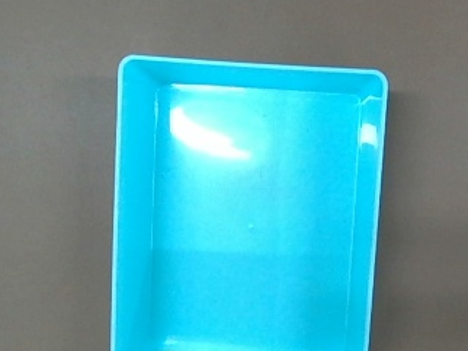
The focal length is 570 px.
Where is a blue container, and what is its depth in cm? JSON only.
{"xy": [252, 239], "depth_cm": 62.0}
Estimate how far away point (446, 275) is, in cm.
63.1
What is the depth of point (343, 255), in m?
0.626
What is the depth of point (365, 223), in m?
0.567
